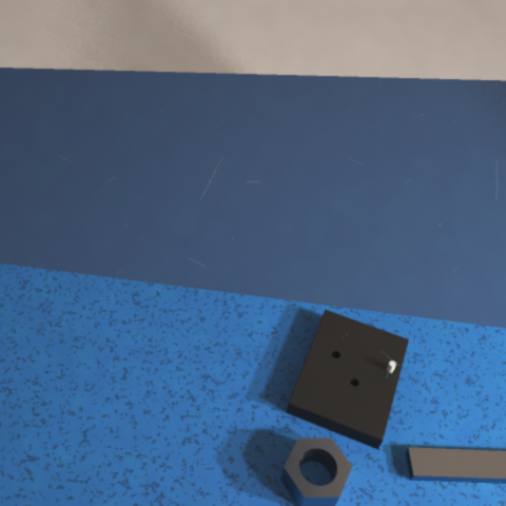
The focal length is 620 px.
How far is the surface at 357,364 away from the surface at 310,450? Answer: Around 3.2 in
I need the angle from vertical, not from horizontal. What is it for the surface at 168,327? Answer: Around 90°
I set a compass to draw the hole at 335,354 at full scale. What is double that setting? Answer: Around 0.3 in
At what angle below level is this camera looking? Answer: Around 48°
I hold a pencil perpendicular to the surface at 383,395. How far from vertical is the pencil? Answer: Around 0°
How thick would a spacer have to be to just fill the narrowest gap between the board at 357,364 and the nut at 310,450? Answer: Around 0.6 in
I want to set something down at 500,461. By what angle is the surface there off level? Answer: Around 0°
